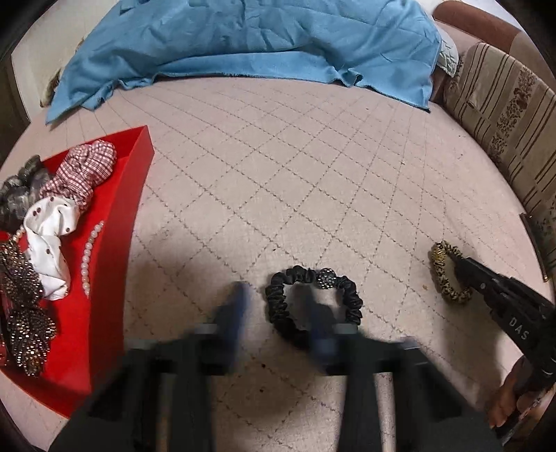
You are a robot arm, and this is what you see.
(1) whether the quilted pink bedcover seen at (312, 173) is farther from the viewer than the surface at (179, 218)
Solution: yes
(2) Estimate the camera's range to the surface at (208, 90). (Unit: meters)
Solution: 0.27 m
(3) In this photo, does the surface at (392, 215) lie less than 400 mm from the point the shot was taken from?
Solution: yes
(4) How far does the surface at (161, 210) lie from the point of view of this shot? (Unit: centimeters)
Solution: 15 cm
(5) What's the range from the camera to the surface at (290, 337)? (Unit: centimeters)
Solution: 11 cm
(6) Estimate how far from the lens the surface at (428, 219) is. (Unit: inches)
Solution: 7 in
